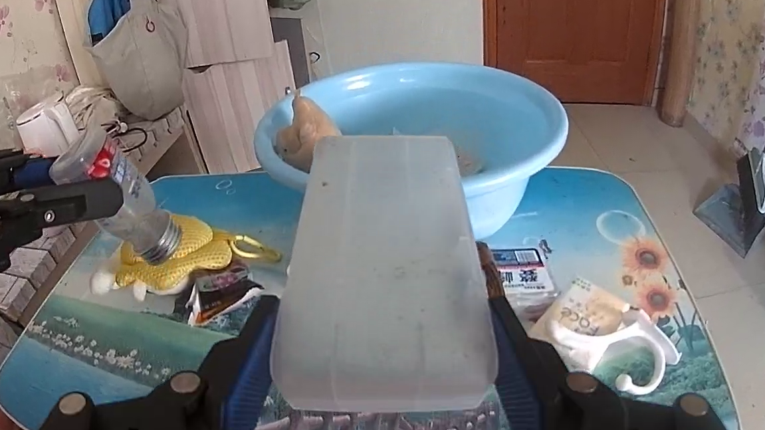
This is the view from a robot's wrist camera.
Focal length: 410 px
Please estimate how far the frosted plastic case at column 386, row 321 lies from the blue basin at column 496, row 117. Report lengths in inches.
Close to 12.3 inches.

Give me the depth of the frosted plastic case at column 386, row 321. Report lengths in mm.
Maybe 109 millimeters.

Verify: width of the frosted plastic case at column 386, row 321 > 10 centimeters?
No.

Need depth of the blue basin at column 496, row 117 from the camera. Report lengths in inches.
It's roughly 15.0 inches from the lens.

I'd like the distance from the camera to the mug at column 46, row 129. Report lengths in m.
The mug at column 46, row 129 sits about 0.571 meters away.

